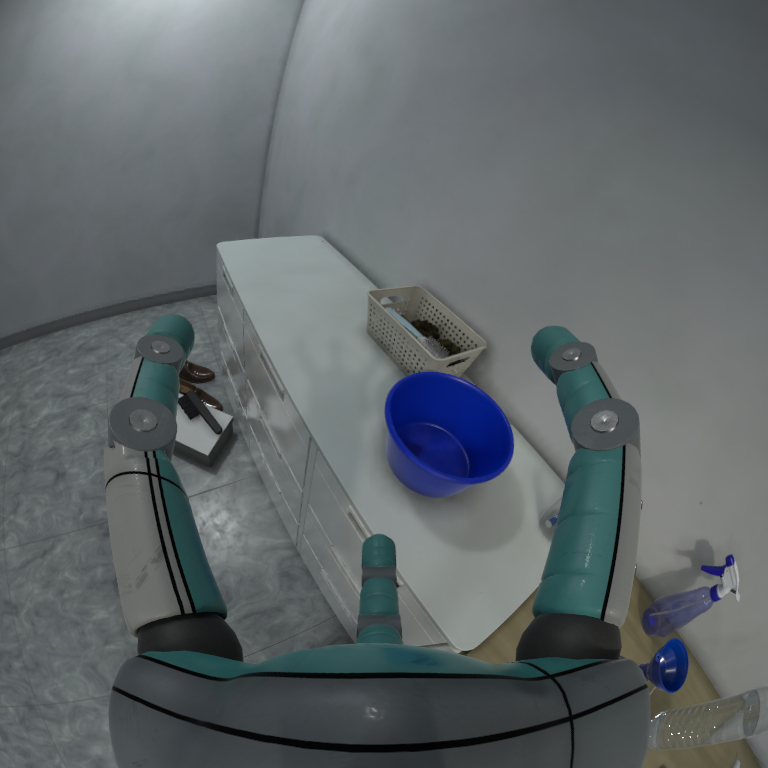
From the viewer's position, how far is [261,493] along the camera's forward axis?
1152mm

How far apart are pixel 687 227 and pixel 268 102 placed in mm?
1886

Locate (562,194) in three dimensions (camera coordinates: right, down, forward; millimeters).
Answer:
(322, -342, 479)

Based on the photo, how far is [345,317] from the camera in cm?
82.5

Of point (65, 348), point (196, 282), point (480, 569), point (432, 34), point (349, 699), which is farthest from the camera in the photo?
point (196, 282)

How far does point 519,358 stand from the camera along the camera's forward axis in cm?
66.0

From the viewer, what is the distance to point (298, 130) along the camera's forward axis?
3.832 feet

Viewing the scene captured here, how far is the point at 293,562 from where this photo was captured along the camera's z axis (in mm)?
1003

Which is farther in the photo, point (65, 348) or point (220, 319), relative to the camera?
point (65, 348)

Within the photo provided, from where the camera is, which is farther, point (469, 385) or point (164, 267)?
point (164, 267)

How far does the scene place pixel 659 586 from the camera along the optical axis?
43.9cm

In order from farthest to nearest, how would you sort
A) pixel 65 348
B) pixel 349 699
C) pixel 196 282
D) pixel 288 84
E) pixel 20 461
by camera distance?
pixel 196 282 > pixel 65 348 > pixel 288 84 > pixel 20 461 > pixel 349 699

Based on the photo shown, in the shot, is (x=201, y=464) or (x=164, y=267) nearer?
(x=201, y=464)

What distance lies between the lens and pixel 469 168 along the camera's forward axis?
0.62 meters

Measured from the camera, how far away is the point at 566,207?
0.48 meters

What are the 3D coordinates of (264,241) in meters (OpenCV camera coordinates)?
(-0.416, -0.496, 1.047)

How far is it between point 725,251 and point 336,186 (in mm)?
1132

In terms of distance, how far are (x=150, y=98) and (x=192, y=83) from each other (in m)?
0.22

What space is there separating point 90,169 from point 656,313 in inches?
85.07

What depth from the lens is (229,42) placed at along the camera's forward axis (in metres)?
0.88

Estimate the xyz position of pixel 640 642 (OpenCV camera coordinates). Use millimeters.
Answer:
(497, 501, 374)

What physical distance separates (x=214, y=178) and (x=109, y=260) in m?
0.75

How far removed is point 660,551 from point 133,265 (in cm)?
243.3
